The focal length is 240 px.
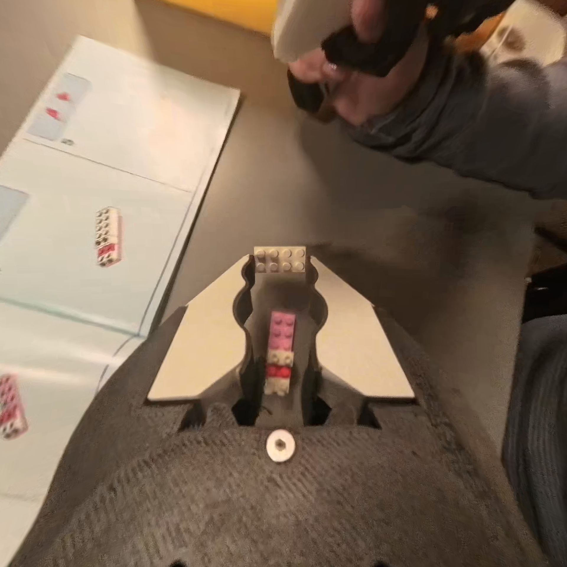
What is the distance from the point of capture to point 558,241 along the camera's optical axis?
0.39 m

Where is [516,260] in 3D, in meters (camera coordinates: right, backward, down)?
(0.201, -0.205, -0.020)

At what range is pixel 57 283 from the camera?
145mm

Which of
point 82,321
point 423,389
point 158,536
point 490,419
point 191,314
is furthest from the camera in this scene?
point 490,419

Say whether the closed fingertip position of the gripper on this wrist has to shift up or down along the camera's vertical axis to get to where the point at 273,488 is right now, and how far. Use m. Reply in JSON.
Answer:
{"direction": "down", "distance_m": 0.053}

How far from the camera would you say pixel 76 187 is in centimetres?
15.8

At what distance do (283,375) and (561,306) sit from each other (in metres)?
0.37

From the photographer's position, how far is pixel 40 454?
122 mm

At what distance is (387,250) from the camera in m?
0.19

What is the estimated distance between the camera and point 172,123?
7.00 inches

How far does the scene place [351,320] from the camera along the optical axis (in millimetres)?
88

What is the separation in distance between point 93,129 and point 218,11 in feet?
0.47

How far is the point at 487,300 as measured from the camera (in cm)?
19.3

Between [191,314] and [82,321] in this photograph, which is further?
[82,321]

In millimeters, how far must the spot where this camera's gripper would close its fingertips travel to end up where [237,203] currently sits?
60

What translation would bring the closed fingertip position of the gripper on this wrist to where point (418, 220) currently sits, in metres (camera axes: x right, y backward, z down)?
(0.112, -0.045, -0.037)

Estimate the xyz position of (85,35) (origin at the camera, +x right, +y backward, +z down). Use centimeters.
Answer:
(-15.0, -18.1, -18.9)

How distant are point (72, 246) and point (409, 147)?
0.24m

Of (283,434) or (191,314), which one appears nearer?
(283,434)

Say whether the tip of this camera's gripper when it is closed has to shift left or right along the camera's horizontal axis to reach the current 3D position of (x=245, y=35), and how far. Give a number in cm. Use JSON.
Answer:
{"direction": "left", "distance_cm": 3.3}

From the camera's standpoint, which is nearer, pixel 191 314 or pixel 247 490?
pixel 247 490

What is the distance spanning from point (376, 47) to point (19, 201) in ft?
0.71

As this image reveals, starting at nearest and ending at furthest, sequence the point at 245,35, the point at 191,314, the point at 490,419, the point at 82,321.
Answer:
the point at 191,314, the point at 82,321, the point at 490,419, the point at 245,35

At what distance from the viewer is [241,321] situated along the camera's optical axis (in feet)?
0.32

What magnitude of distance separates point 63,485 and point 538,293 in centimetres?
43.8

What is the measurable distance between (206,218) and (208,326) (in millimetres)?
109

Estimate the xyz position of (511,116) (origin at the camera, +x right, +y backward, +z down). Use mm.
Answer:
(157, -164, -115)
